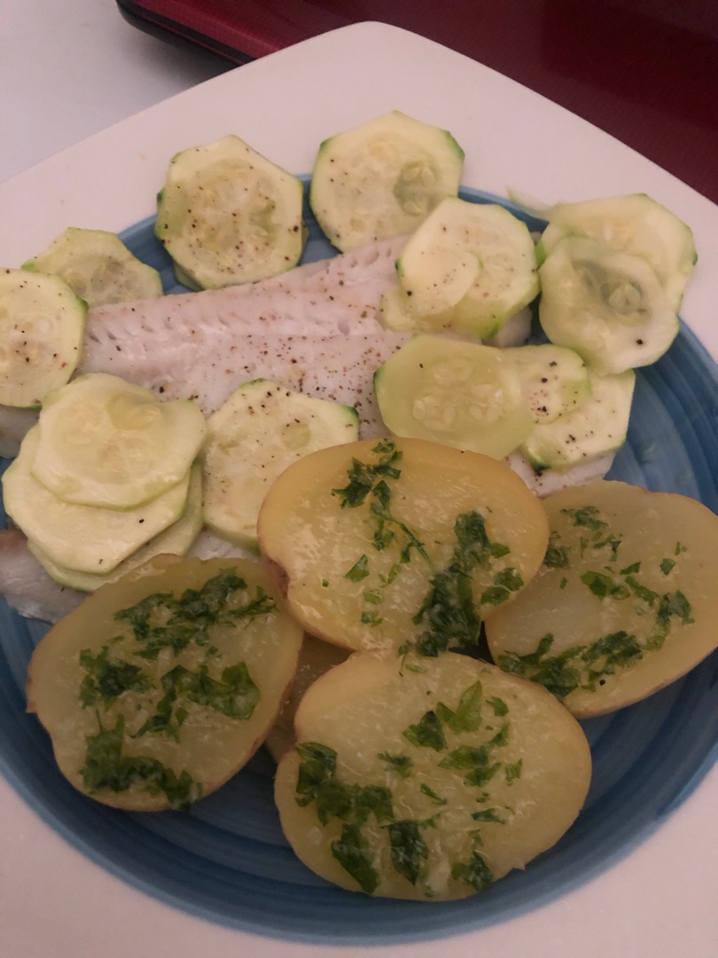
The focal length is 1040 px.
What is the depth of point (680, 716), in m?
0.277
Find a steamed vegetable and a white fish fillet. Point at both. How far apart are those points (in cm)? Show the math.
Steamed vegetable: at (262, 448), depth ≈ 29.2 cm
White fish fillet: at (259, 335), depth ≈ 31.5 cm
Difference in the image plane ≈ 3.5 cm
Depth difference = 31.5 − 29.2 = 2.3 cm
Total distance = √(difference in the image plane² + depth difference²) = √(3.5² + 2.3²) = 4.2 cm
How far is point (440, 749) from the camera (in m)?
0.243
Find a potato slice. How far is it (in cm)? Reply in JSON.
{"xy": [427, 775], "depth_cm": 24.2}
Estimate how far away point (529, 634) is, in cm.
26.3
